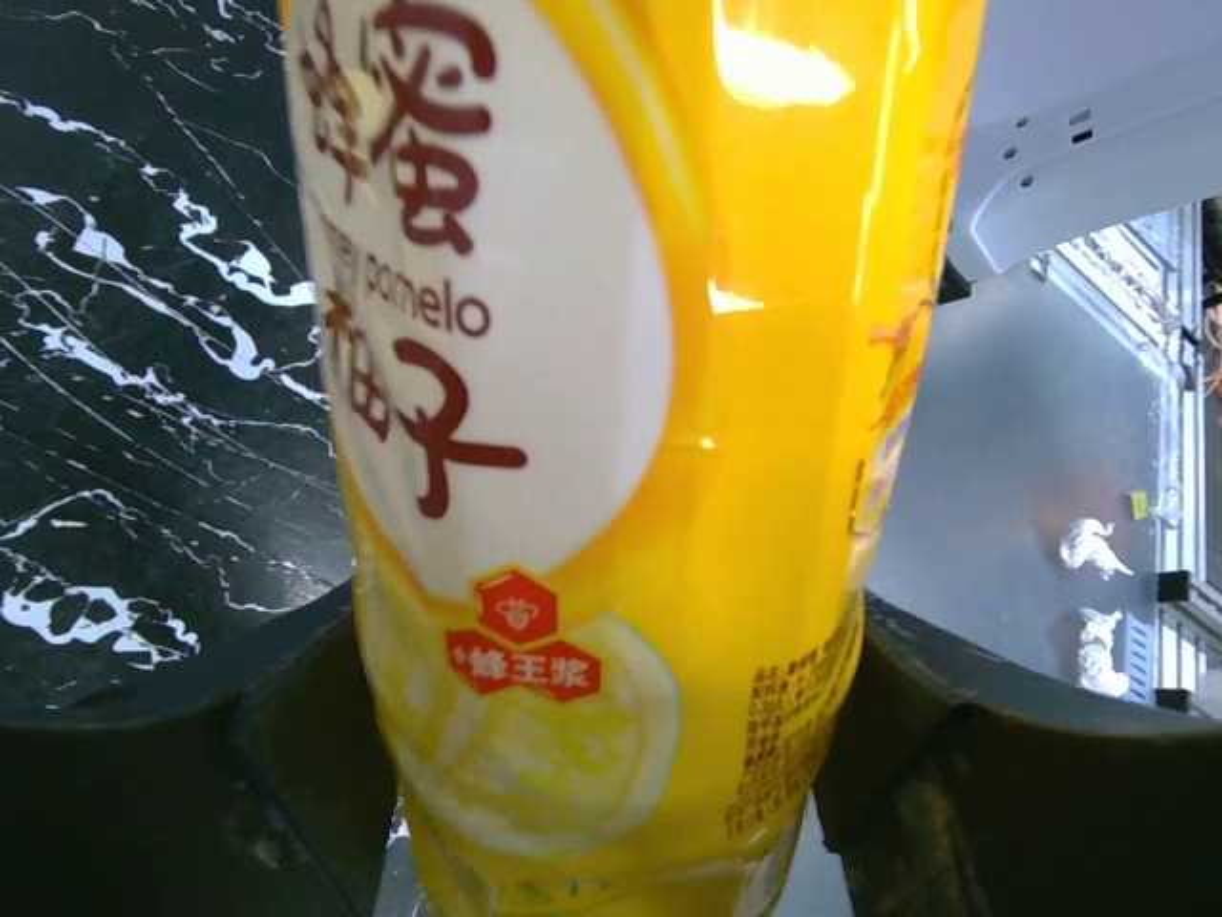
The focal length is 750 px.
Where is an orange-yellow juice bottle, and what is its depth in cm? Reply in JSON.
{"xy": [625, 237], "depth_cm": 5.5}
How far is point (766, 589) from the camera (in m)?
0.07
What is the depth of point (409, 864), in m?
0.33
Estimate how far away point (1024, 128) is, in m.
0.36
